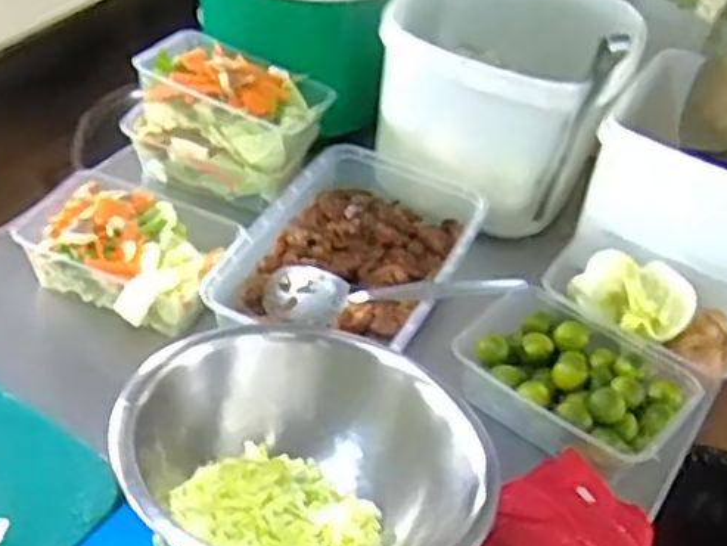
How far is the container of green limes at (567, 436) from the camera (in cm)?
72.8
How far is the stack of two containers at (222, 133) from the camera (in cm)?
89.8
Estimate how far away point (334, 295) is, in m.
0.713
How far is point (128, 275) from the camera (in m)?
0.758
